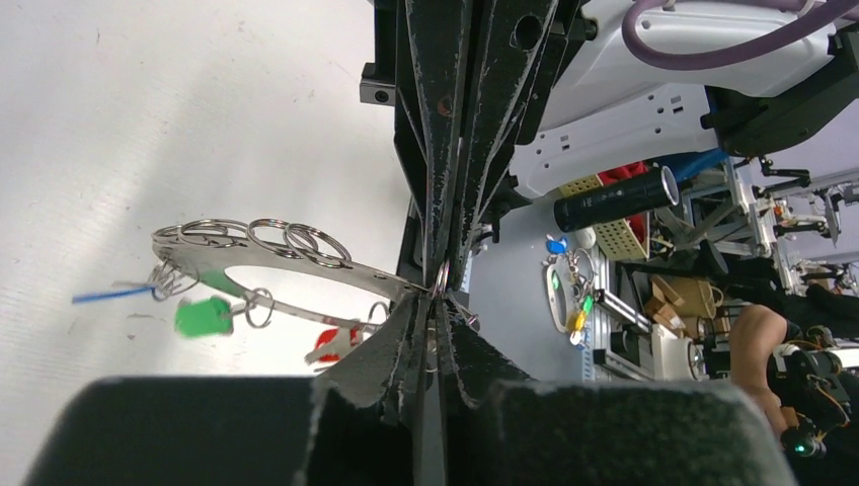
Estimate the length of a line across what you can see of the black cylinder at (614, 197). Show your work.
Actual size ≈ 6.2 cm
Endpoints: (611, 184), (620, 217)
Size in the image = sqrt((620 - 611)^2 + (217 - 184)^2) = 34 px
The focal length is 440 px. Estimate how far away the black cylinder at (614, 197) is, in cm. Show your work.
Distance = focal length * actual size / size in the image = 440 * 6.2 / 34 = 80.2 cm
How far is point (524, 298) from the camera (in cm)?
71.3
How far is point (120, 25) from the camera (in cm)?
36.9
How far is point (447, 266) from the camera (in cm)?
14.1
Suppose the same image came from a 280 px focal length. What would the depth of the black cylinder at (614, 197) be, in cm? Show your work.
Distance = focal length * actual size / size in the image = 280 * 6.2 / 34 = 51.1 cm
